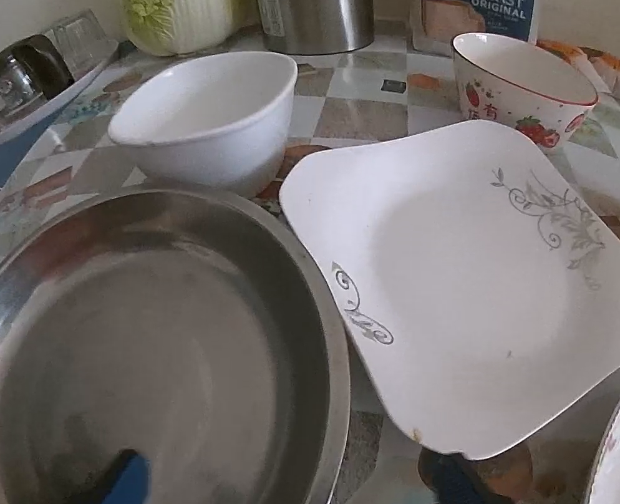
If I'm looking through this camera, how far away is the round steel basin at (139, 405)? 15.7cm.
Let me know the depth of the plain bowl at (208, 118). 27.4cm.
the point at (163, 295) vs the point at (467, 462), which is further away The point at (163, 295).
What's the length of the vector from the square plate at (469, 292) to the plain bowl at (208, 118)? 21.8cm.
